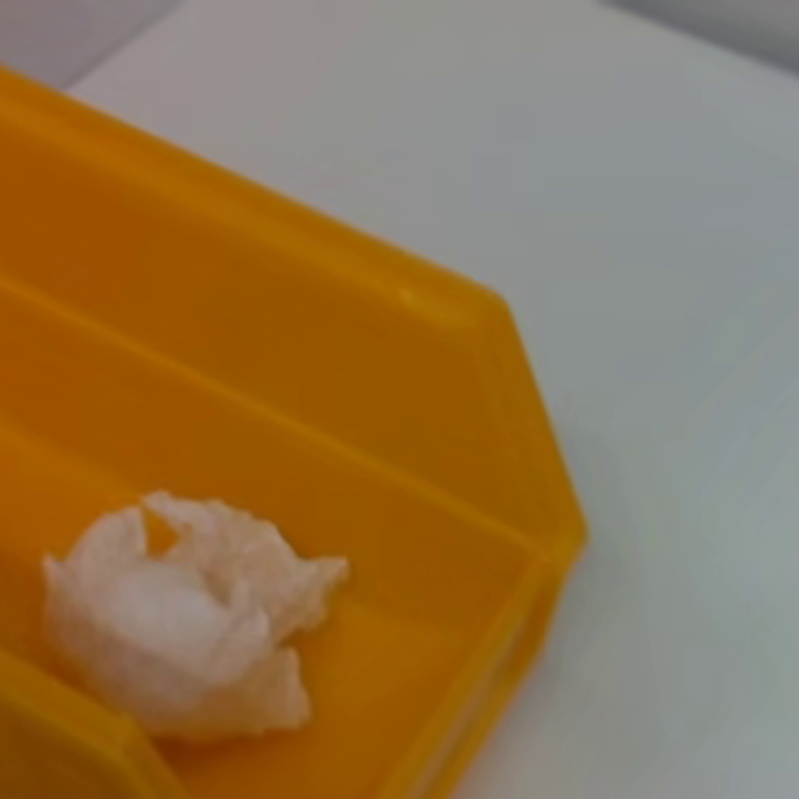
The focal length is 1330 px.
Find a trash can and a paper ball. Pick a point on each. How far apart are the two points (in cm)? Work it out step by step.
Trash can: at (501, 437), depth: about 32.1 cm
Paper ball: at (189, 615), depth: about 32.3 cm
Offset in the image plane: about 8.6 cm
Depth offset = 32.3 - 32.1 = 0.2 cm
Straight-line distance = sqrt(offset in the image plane^2 + depth offset^2) = sqrt(8.6^2 + 0.2^2) = 8.6 cm
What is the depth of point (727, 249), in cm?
53.5
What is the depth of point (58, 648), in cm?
33.2
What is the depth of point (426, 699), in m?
0.371
